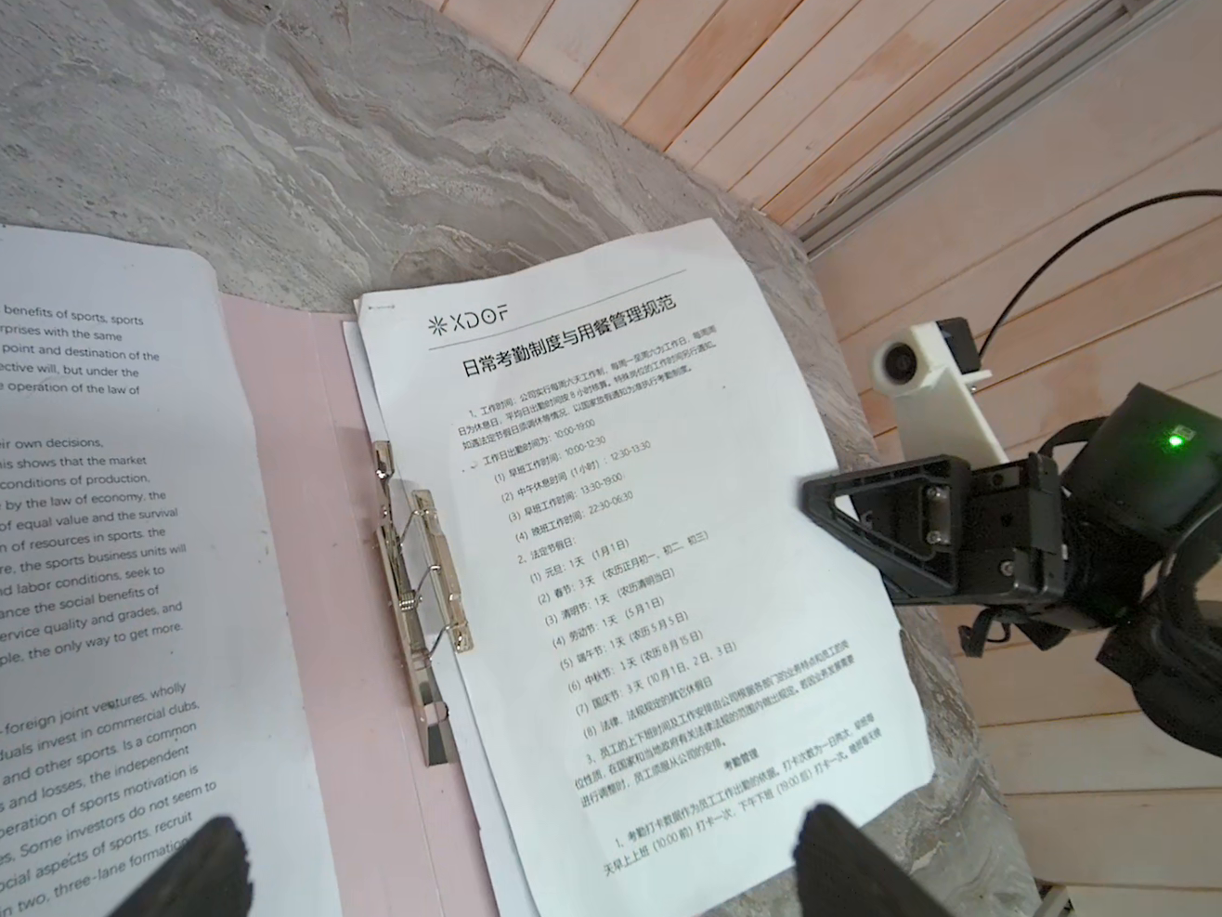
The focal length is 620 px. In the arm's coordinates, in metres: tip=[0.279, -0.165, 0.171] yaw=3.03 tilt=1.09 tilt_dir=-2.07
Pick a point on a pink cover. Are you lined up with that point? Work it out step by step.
Pink cover: pixel (418, 902)
Going straight down, the gripper lands at: (231, 855)
Gap right in the image ≈ 0.070 m
Gap up in the image ≈ -0.015 m
Image right, in the arm's axes = (cos(yaw), sin(yaw)) = (cos(3.03), sin(3.03)) = (-0.994, 0.111)
Image up, in the arm's axes = (-sin(yaw), cos(yaw)) = (-0.111, -0.994)
Move = gap right · image right + gap up · image up = 0.070 · (-0.994, 0.111) + (-0.015) · (-0.111, -0.994) = (-0.068, 0.023) m
Target = tip + move = (0.279, -0.165) + (-0.068, 0.023) = (0.211, -0.142) m
Distance to move = √((-0.068)² + 0.023²) = 0.072 m
Lined up (within 0.02 m)? 0.072 ≥ 0.02, so no
